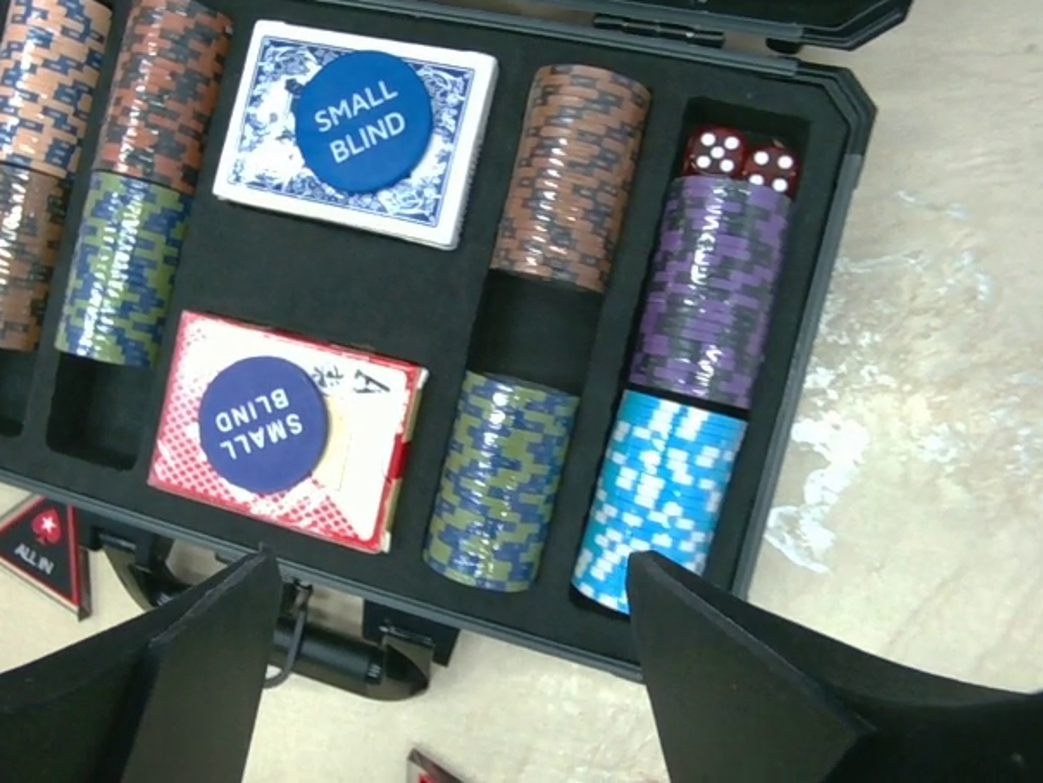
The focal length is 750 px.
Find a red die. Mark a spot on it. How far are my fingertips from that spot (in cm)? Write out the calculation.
Where the fingertips would meet: at (453, 563), depth: about 14.6 cm
Red die: at (718, 144), depth: about 24.7 cm
Ahead = object depth - fingertip depth = 24.7 - 14.6 = 10.1 cm
Right of the fingertips: about 8.6 cm
Down from the fingertips: about -11.4 cm
Distance = sqrt(ahead^2 + right^2 + down^2) = sqrt(10.1^2 + 8.6^2 + (-11.4)^2) = 17.5 cm
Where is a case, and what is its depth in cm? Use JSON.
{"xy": [38, 419], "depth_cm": 29.0}
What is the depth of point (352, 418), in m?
0.255
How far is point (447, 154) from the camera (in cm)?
25.1
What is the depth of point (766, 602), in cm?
28.9
